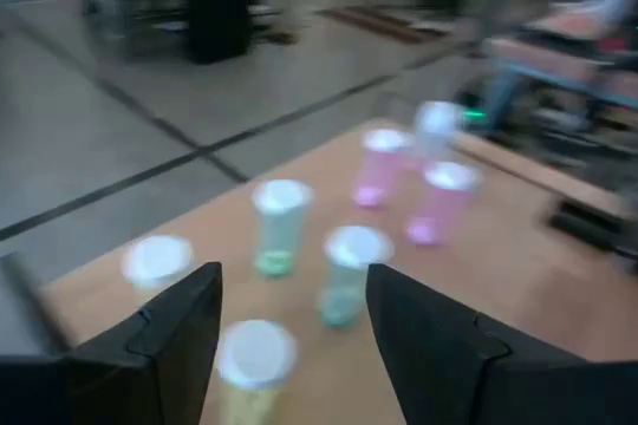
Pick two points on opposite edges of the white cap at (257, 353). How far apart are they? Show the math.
Real size ≈ 2.6 cm
Edges: (252, 389), (263, 320)
Size in pixels = √((263 - 252)² + (389 - 320)²) = 70 px
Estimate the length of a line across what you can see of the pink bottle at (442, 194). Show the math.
Real size ≈ 6.5 cm
Edges: (418, 244), (457, 164)
Size in pixels = √((457 - 418)² + (244 - 164)²) = 89 px
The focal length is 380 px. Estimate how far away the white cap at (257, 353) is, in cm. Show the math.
Depth = focal length × real size / size in pixels = 380 × 2.6 / 70 = 14.1 cm
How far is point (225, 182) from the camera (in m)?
1.937
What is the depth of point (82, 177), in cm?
185.6
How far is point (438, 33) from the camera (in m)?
4.172
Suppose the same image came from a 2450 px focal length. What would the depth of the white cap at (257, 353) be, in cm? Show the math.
Depth = focal length × real size / size in pixels = 2450 × 2.6 / 70 = 91.0 cm
